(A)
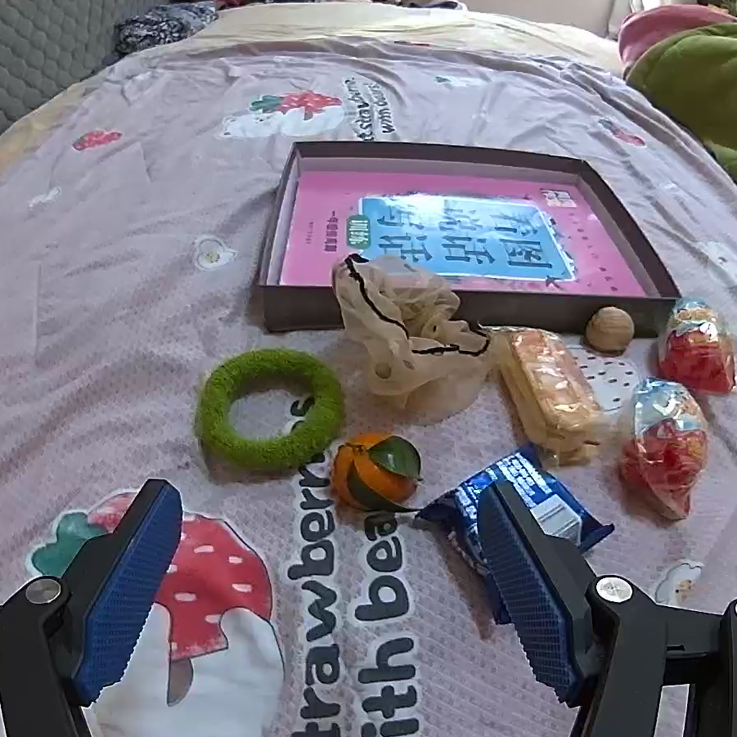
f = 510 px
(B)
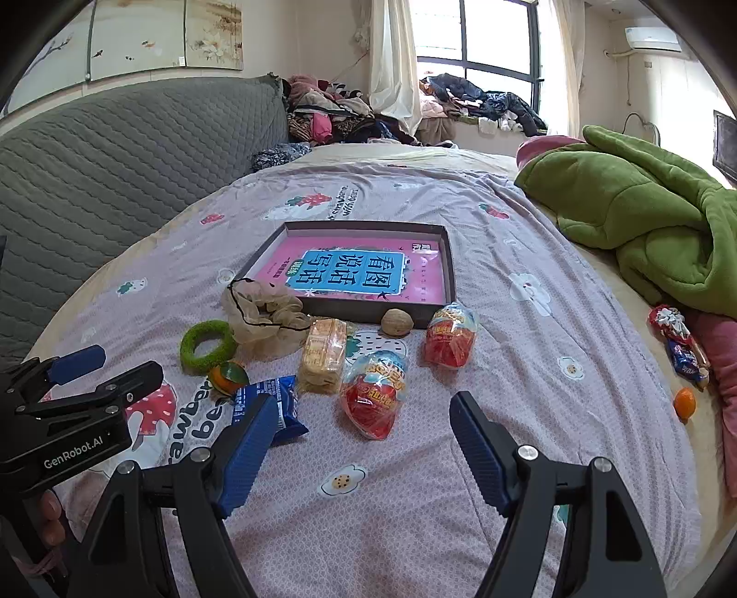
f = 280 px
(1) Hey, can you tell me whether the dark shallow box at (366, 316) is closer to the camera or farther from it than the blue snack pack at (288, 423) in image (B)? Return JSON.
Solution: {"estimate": "farther"}
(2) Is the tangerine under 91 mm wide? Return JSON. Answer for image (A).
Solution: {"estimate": true}
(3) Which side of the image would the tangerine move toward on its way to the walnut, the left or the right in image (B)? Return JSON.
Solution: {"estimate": "right"}
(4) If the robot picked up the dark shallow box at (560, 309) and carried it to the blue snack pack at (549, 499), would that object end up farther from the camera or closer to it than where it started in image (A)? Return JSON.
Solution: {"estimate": "closer"}
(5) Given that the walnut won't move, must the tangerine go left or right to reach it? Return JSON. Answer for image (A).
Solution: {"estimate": "right"}
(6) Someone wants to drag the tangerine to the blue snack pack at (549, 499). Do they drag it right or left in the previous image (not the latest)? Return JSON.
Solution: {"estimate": "right"}
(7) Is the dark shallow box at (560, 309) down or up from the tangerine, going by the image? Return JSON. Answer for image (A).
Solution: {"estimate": "up"}
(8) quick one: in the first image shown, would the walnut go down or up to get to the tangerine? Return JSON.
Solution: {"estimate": "down"}
